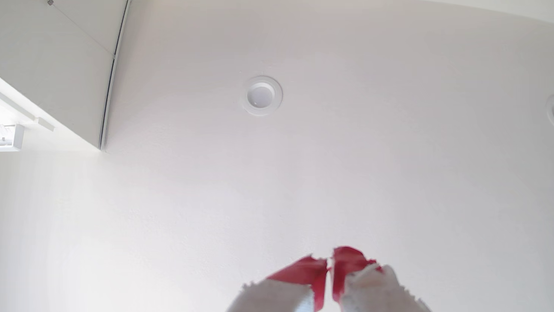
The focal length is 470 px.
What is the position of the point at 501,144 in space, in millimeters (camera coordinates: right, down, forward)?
(796, -44, 1484)

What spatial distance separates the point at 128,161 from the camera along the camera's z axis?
1.597m

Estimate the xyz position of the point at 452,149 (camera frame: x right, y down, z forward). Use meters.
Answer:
(0.596, -0.024, 1.497)

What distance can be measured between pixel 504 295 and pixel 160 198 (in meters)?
1.250

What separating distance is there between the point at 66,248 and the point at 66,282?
135 millimetres

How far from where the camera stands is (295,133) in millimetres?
1557

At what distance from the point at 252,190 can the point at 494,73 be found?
3.227 feet

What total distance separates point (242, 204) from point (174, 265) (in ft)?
1.039

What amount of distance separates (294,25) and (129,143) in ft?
2.405

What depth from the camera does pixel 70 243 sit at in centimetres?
156.6

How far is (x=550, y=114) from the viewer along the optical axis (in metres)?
1.490

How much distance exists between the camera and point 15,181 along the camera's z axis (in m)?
1.645

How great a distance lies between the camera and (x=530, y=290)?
1368 mm

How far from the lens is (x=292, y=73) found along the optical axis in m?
1.602

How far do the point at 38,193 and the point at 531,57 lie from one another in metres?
2.031

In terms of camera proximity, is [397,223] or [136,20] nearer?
[397,223]

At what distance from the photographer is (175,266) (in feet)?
4.950

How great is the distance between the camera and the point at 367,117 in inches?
60.86

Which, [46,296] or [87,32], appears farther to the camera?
[46,296]

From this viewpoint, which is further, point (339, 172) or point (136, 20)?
point (136, 20)

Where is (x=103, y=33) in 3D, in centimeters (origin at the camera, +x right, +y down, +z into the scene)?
(-61.3, -43.6, 148.0)
